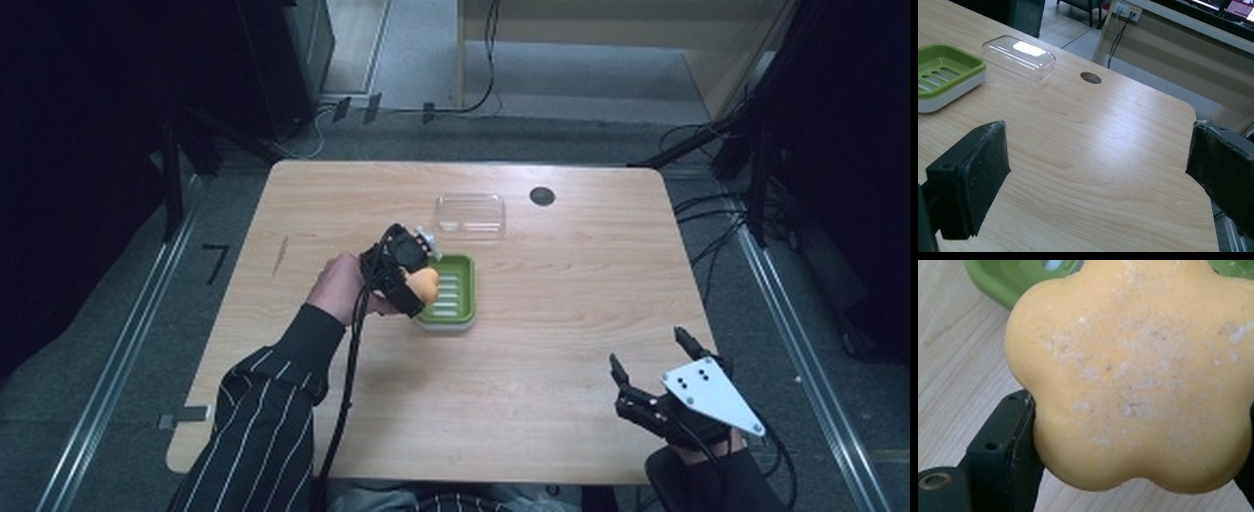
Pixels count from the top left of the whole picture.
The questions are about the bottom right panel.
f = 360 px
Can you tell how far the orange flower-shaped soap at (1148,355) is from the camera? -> 6.7cm from the camera.
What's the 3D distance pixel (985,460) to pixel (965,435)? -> About 14.2cm.
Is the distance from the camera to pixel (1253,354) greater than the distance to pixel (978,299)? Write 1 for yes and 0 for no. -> 0
